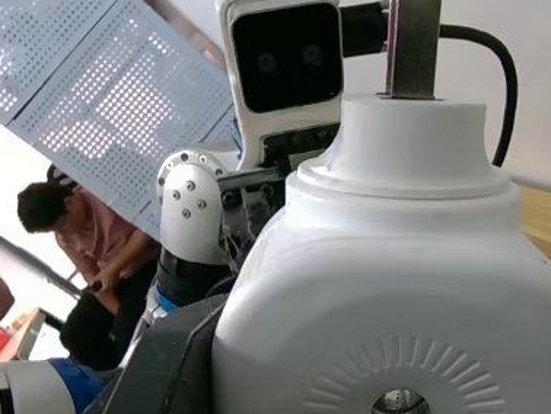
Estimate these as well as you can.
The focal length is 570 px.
Work out whether the rounded white shell at (405,410) or point (277,67) is the more distant one.
=> Point (277,67).
Could you estimate how far point (420,137) is from the camera? Measure in mm.
=> 78 mm.
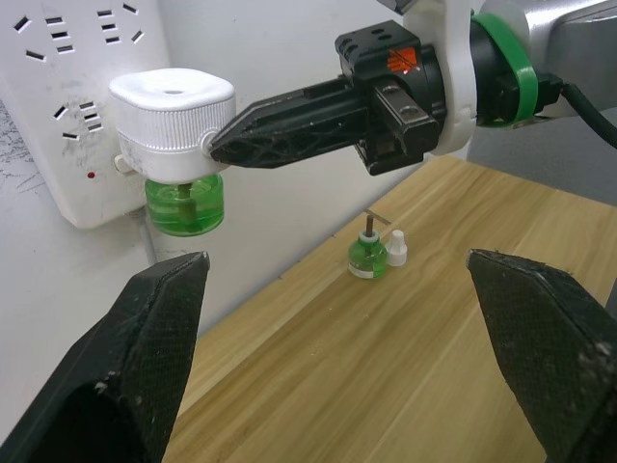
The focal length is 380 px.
Work out whether the white cap at (394,250) or the green liquid bottle at (184,204) is the more distant one.
=> The white cap.
Could you estimate how far point (151,24) is from the camera? Measure in mm.
=> 194 mm.
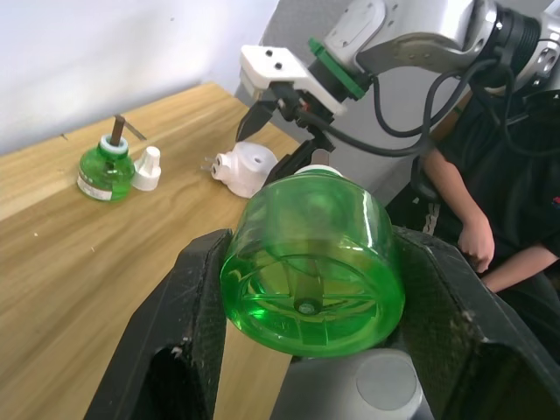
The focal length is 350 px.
Work out whether the heater at (246,166) or the bottle at (310,262) is the more distant one.
=> The heater.
Could you estimate how far point (526,83) is from the camera? Measure in mm.
=> 291 mm.
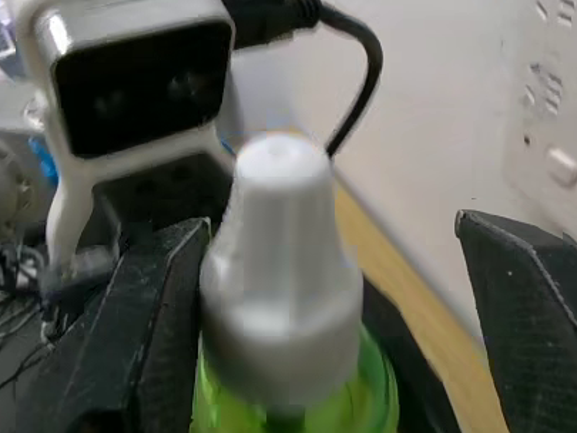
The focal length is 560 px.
Work out whether point (291,174) or point (319,373) is the more distant one.
=> Point (319,373).
Could you estimate how far the white cap at (281,247) is from the camera? Measure in mm.
=> 79 mm.
